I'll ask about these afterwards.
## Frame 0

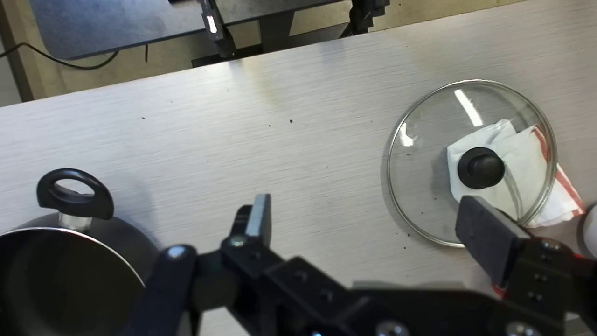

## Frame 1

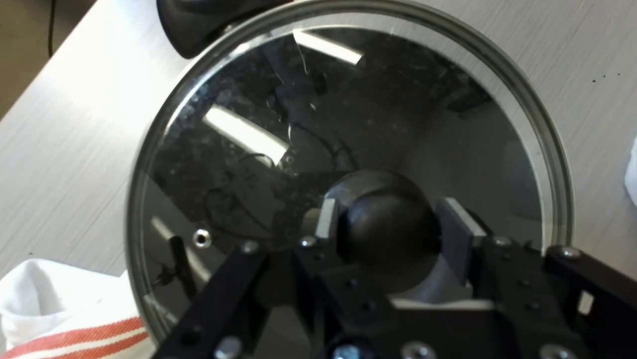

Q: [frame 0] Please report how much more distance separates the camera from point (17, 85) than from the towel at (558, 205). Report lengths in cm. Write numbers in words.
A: Sixty-five centimetres.
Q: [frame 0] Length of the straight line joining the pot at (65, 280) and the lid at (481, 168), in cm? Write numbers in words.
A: Sixty-one centimetres.
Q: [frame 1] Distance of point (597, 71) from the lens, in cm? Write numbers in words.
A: Thirty-six centimetres.
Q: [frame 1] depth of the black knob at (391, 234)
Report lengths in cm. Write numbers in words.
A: Fifteen centimetres.
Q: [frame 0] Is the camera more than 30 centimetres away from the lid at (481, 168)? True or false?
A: True.
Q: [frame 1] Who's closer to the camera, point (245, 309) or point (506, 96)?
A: Point (245, 309).
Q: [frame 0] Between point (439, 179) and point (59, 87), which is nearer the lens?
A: Point (439, 179).
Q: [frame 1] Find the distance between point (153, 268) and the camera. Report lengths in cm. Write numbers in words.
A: Twenty centimetres.
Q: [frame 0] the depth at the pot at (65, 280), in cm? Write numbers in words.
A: Forty-eight centimetres.
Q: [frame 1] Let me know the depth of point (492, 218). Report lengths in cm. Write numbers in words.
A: Twenty-one centimetres.
